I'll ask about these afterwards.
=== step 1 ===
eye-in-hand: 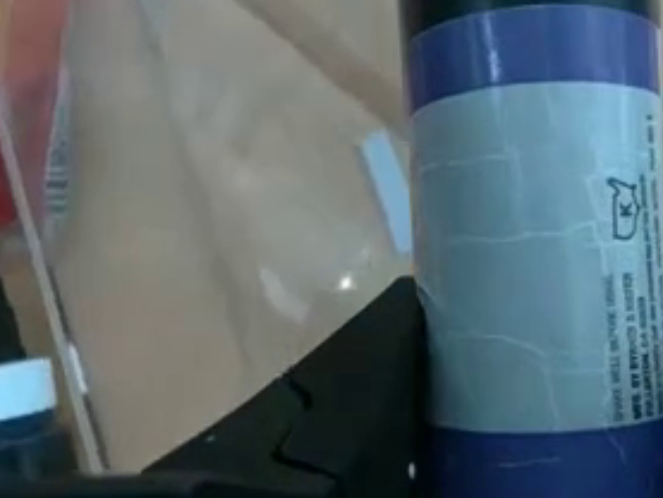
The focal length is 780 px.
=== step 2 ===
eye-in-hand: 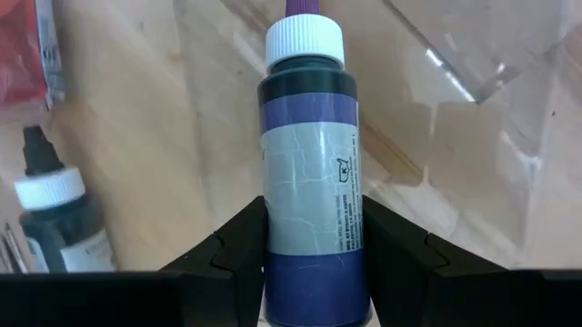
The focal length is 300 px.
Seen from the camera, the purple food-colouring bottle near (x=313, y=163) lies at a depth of 87mm.
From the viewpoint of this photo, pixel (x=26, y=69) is 130mm away.
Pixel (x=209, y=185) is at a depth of 158mm.
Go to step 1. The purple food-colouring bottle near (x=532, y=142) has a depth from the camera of 86mm.
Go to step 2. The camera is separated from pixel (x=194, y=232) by 169mm.
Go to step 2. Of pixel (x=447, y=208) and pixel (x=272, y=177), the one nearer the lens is pixel (x=272, y=177).
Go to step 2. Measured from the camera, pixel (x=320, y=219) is 86mm away.
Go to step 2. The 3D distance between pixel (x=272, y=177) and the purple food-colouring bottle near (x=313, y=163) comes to 14mm.
